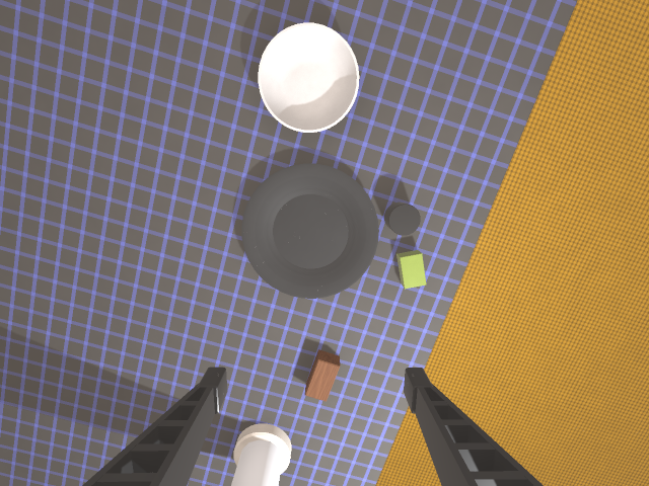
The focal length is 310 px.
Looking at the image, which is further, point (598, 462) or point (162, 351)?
point (598, 462)

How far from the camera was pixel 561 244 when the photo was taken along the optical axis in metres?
1.192

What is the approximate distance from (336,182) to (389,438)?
418mm

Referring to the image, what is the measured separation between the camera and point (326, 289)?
43.6 cm

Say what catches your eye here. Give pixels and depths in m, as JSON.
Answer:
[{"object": "bowl", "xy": [308, 77], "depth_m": 0.389}, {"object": "block", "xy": [411, 268], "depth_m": 0.422}, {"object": "cylinder", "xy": [402, 218], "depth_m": 0.397}, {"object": "plate", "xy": [310, 231], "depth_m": 0.430}]

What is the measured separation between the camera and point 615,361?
4.245ft

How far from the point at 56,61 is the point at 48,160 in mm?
125

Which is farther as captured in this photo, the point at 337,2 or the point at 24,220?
the point at 24,220

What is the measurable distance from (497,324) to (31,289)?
1.414m

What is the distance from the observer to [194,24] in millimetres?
382

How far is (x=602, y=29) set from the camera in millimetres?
1040

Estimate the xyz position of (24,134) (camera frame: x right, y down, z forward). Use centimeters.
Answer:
(-39.5, -14.4, 41.0)

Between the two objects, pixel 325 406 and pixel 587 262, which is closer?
pixel 325 406

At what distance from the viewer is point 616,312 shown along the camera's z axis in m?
1.248

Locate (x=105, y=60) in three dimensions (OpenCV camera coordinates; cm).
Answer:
(-27.4, -23.0, 39.1)

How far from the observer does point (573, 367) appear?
1.300m

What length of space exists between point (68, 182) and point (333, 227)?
0.365 metres

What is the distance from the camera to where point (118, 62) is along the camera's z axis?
391mm
